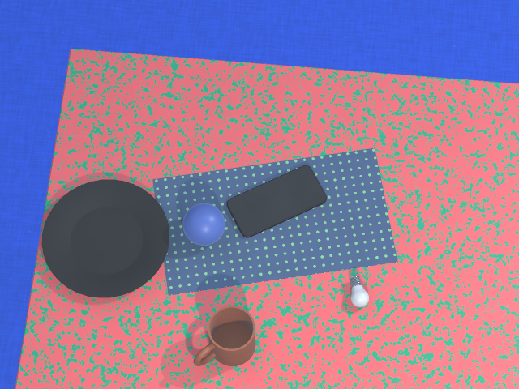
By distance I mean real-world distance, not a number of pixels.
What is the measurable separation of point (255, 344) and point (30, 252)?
989 millimetres

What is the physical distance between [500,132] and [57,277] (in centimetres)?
75.6

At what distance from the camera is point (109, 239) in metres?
2.382

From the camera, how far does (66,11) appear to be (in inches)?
133.19

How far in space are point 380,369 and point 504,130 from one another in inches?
18.11

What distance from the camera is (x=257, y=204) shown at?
239.9cm

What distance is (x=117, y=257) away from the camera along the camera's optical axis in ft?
7.773

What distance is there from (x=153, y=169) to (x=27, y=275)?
2.587 ft

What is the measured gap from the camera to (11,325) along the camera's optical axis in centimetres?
308.5

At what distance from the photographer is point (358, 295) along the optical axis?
2316 mm

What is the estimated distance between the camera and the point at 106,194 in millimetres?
2405

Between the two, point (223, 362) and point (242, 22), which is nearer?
point (223, 362)

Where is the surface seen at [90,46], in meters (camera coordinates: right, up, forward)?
(-0.378, 0.330, 3.347)

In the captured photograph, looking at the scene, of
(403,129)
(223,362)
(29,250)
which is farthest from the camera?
(29,250)

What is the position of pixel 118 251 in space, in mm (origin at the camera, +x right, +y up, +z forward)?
(-223, -91, 2373)

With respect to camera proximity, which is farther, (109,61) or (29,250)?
(29,250)

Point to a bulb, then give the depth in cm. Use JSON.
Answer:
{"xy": [358, 292], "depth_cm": 231.8}

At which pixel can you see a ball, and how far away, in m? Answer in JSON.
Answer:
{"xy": [203, 224], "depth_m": 2.326}

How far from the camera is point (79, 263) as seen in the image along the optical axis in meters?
2.365
